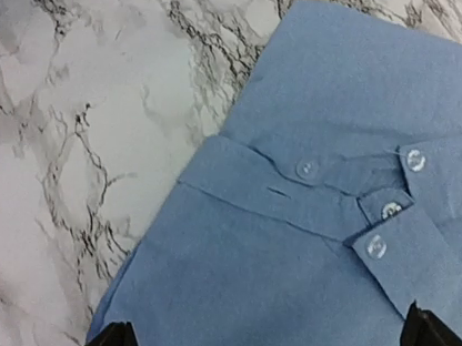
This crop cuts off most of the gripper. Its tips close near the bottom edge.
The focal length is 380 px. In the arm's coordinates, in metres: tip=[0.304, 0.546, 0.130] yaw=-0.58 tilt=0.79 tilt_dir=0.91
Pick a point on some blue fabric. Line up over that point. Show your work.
Blue fabric: pixel (254, 297)
Spot straight below the gripper: (246, 312)
Offset right in the picture ≈ 0.004 m
Offset up in the picture ≈ 0.008 m
Picture right, in the arm's axes = (cos(yaw), sin(yaw)) = (cos(-0.58), sin(-0.58)) = (0.836, -0.548)
Picture up, in the arm's axes = (-sin(yaw), cos(yaw)) = (0.548, 0.836)
Move = offset right × picture right + offset up × picture up = 0.004 × (0.836, -0.548) + 0.008 × (0.548, 0.836) = (0.008, 0.004) m
Target = tip + move = (0.304, 0.546) + (0.008, 0.004) = (0.312, 0.550) m
Length of the move = √(0.008² + 0.004²) = 0.009 m
Lined up to begin with (within 0.02 m)? 0.009 < 0.02, so yes
